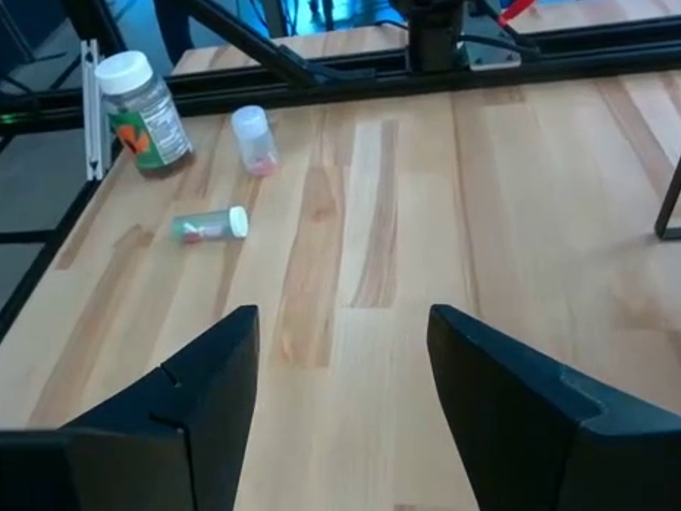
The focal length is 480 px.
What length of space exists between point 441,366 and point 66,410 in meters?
0.317

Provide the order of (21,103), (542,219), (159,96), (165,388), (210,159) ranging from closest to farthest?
(165,388) → (542,219) → (159,96) → (210,159) → (21,103)

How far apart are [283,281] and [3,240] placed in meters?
1.859

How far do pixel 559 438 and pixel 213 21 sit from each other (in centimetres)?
51.3

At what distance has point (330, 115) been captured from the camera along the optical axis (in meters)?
0.520

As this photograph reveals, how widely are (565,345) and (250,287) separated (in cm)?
22.4

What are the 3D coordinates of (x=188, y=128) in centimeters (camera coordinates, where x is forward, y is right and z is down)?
(54.5, -17.8, -14.9)

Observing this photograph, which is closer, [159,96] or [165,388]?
[165,388]

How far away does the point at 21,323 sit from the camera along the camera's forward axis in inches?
14.96

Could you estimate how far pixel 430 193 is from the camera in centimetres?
41.6

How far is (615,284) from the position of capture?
13.00 inches

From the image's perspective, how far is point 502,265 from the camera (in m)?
0.355

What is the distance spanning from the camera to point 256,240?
408 mm

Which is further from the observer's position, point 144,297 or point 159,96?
point 159,96

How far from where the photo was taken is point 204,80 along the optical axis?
0.578 metres

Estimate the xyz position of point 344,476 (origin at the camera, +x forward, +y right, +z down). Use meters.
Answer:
(0.271, 0.002, 0.125)

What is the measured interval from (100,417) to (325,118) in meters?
0.490

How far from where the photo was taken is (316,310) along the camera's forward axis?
35.1cm

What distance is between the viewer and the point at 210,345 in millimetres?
81

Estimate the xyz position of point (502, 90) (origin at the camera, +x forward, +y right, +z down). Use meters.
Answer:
(0.502, 0.168, -0.172)

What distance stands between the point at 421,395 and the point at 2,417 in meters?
0.294

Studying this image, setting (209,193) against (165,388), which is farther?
(209,193)

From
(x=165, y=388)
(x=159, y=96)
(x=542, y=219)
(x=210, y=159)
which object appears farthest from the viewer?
(x=210, y=159)
